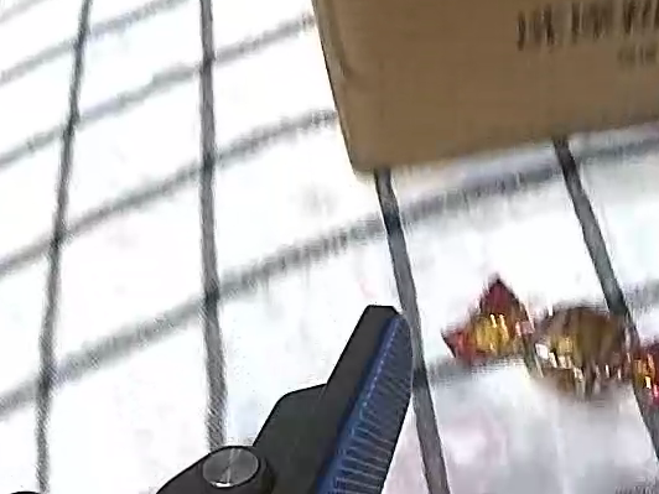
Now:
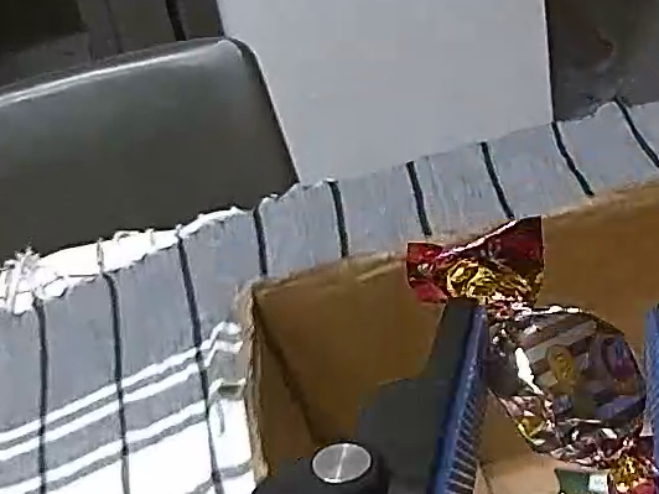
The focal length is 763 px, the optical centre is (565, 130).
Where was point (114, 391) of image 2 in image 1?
out of view
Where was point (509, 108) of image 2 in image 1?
out of view
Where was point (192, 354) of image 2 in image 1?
out of view
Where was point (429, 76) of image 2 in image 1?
out of view
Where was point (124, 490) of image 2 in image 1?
out of view
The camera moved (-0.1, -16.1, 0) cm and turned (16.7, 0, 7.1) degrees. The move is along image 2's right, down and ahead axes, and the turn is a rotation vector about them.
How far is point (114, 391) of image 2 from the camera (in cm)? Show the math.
In image 1: out of view, so can't triangulate
Depth ≈ 39.4 cm
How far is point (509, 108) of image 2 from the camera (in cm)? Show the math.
In image 1: out of view, so can't triangulate
Depth ≈ 153.3 cm
